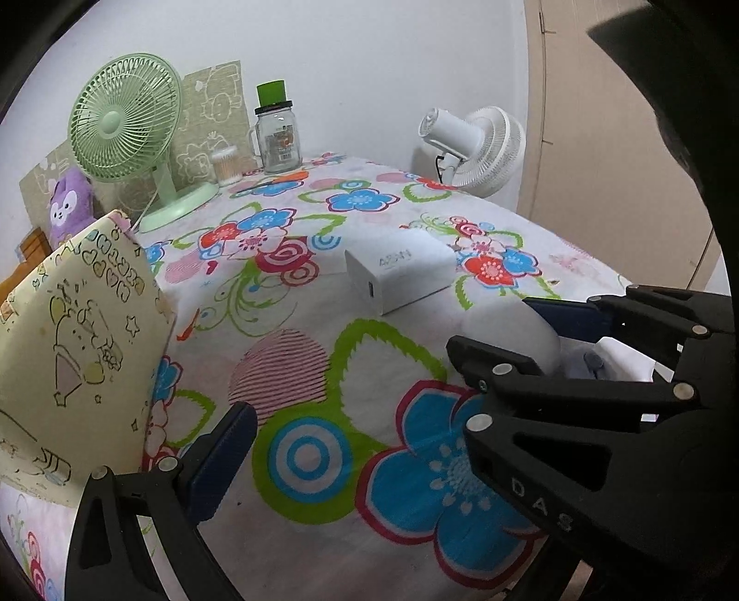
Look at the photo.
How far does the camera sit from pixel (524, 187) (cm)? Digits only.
100.7
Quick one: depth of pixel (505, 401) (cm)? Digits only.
7.9
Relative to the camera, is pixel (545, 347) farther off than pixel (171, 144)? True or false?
false
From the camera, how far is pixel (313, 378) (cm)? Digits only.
13.7
